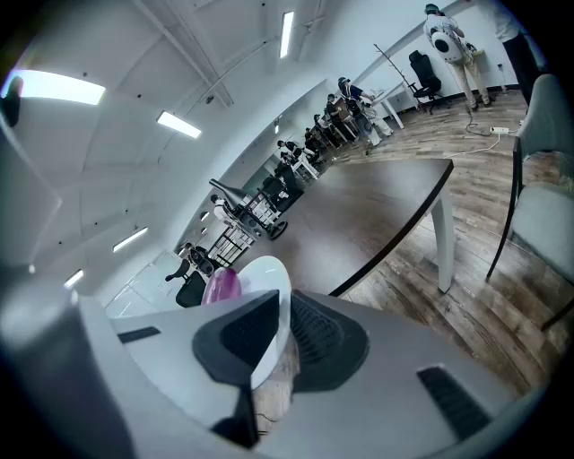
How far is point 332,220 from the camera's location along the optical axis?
44.4 centimetres

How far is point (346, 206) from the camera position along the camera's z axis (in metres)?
0.432

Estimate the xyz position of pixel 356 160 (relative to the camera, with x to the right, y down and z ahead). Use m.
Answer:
(1.582, -1.494, 2.656)

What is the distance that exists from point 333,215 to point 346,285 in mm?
267

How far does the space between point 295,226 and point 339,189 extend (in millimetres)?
268

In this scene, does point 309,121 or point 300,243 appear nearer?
point 300,243

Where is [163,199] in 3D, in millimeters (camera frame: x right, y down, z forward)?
(-4059, -911, 3581)

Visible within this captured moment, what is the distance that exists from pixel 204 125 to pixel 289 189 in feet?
10.585

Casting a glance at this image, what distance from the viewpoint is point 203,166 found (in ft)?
11.685

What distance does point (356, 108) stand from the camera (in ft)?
6.579

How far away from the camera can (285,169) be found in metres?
2.494

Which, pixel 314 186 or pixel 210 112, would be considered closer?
pixel 314 186

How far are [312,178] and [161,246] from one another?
6326 mm

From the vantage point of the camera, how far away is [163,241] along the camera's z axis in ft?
14.369

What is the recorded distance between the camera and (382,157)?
74.00 inches

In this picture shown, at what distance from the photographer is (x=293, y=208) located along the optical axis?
2.975ft

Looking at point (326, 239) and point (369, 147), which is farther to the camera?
point (369, 147)

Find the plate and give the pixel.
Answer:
(261, 276)
